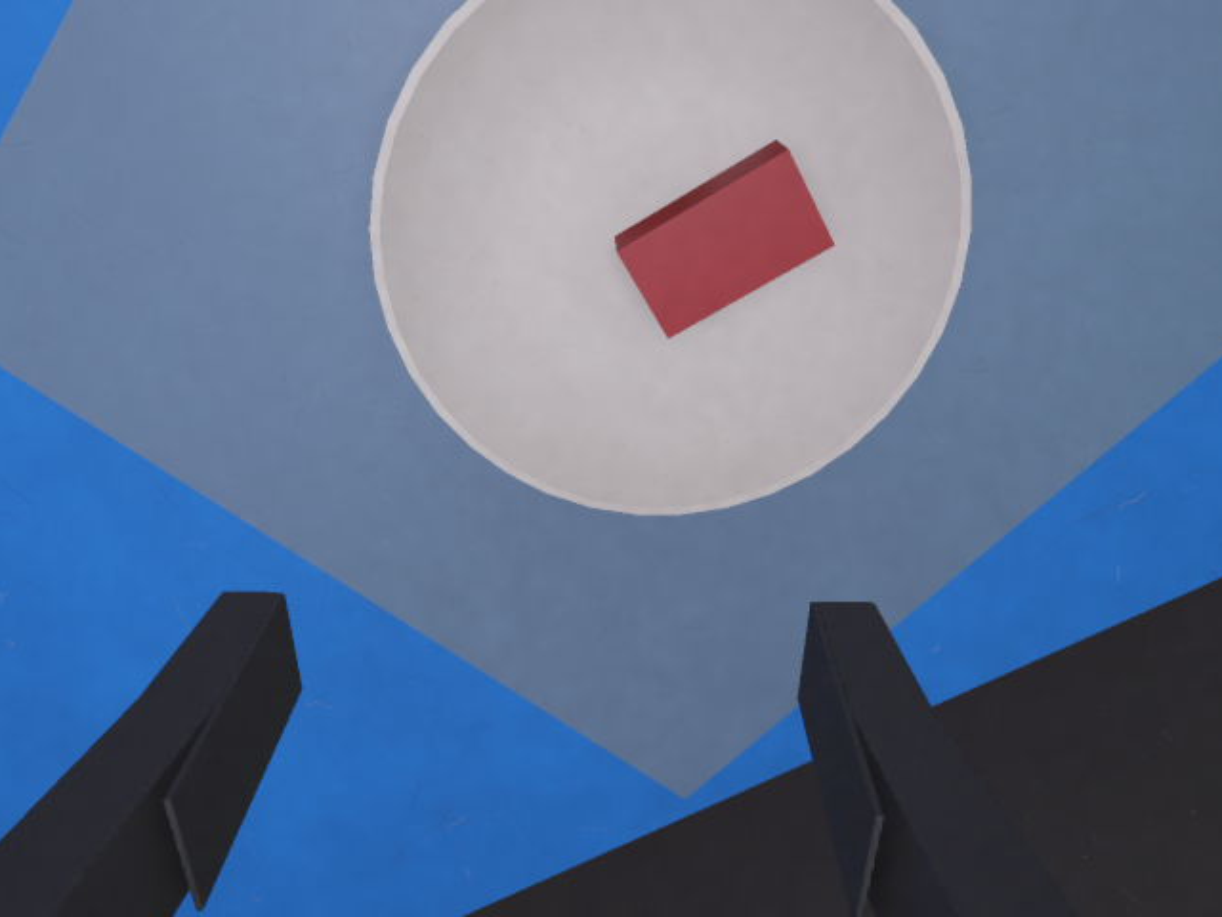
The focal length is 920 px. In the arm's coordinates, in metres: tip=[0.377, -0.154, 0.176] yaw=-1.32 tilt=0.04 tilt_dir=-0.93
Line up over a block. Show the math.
Block: pixel (724, 239)
Spot straight below the gripper: (568, 282)
Error right in the image ≈ 0.051 m
Error up in the image ≈ 0.021 m
Image right, in the arm's axes = (cos(yaw), sin(yaw)) = (cos(-1.32), sin(-1.32)) = (0.248, -0.969)
Image up, in the arm's axes = (-sin(yaw), cos(yaw)) = (0.969, 0.248)
Move = error right × image right + error up × image up = 0.051 × (0.248, -0.969) + 0.021 × (0.969, 0.248) = (0.033, -0.044) m
Goal = tip + move = (0.377, -0.154) + (0.033, -0.044) = (0.410, -0.198) m
Distance to move = √(0.033² + (-0.044)²) = 0.055 m
Already lined up (within 0.02 m)? 0.055 ≥ 0.02, so no
